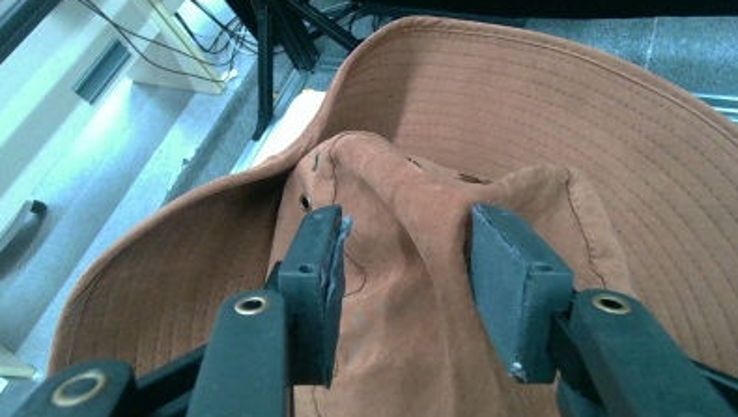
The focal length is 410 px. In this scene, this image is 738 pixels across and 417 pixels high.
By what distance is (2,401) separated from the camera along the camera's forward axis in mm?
1169

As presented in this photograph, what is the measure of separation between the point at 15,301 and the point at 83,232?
0.318 m

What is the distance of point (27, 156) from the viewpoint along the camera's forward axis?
113.8cm

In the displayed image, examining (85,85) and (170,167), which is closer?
(85,85)

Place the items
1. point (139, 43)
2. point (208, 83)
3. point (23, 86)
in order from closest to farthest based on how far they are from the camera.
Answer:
point (23, 86) < point (139, 43) < point (208, 83)

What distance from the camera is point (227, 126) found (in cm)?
153.3

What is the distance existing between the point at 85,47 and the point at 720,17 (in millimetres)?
1817

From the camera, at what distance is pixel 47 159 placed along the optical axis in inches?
46.58

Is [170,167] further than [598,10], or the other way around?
[170,167]

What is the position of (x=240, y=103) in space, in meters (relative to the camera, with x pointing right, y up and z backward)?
(-0.499, 0.404, -1.571)

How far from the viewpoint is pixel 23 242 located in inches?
61.08

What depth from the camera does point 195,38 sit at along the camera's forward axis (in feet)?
5.058

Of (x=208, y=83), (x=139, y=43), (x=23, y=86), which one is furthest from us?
(x=208, y=83)

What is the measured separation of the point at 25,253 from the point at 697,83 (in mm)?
2285

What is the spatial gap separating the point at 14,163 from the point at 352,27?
1167 mm

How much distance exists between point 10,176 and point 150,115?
2.173ft

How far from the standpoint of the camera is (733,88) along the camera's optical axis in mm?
1050

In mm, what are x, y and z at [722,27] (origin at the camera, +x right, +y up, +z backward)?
(983, 505, -1139)

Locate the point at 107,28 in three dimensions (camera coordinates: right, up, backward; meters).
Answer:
(-0.785, 0.538, -1.212)

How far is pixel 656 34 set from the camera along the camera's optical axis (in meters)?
1.187

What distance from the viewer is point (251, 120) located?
1510 millimetres

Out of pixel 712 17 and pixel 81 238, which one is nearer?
pixel 712 17

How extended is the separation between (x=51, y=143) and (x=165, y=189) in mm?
371
